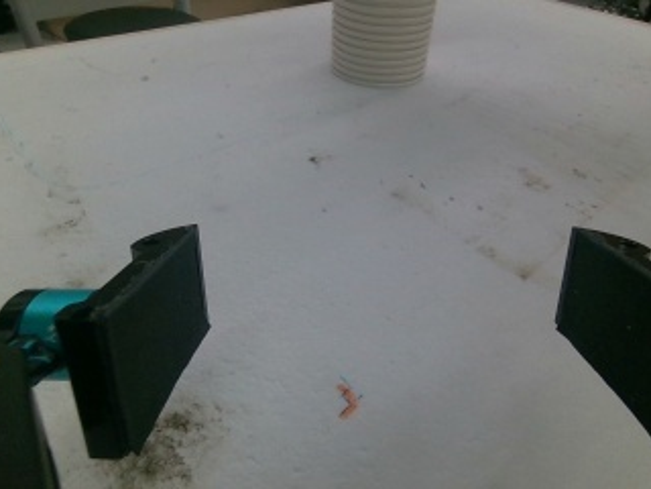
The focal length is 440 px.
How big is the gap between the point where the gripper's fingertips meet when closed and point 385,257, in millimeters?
71

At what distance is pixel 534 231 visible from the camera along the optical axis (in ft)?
0.655

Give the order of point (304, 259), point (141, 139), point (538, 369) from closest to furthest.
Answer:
point (538, 369), point (304, 259), point (141, 139)

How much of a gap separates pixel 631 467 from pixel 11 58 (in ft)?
1.403

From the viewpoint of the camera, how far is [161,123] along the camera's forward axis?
10.35 inches

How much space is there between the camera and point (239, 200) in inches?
8.22

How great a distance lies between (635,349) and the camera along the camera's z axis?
0.076m

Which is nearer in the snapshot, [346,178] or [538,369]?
[538,369]

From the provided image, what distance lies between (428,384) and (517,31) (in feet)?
1.429

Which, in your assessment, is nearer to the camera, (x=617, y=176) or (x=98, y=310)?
(x=98, y=310)

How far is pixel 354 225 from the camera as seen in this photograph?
198 millimetres

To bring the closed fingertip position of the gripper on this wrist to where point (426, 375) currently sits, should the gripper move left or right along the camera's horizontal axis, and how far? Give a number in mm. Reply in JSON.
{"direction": "right", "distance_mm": 19}

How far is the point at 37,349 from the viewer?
70mm

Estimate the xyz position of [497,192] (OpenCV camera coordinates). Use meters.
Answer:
(0.088, -0.026, 0.222)

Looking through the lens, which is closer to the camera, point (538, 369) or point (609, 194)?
point (538, 369)

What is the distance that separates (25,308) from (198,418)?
2.70 inches

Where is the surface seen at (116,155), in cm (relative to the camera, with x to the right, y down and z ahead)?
(-10.9, -4.6, 23.4)

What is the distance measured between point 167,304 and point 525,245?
16.1 centimetres

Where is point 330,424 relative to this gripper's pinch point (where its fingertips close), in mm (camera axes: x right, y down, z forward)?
(-12, 45, 16)

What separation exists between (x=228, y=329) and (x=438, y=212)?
0.365 ft

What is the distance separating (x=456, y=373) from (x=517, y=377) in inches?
0.79

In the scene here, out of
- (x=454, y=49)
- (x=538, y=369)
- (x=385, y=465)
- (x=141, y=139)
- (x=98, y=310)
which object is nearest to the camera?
(x=98, y=310)

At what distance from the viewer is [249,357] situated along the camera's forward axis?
145 mm

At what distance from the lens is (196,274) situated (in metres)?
0.095

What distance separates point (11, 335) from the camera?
7.2cm

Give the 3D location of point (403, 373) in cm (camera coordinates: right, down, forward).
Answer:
(2.5, 4.2, 14.2)

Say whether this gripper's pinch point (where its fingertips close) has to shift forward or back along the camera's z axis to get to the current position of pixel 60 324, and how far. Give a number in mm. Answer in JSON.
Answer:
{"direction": "back", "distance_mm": 49}
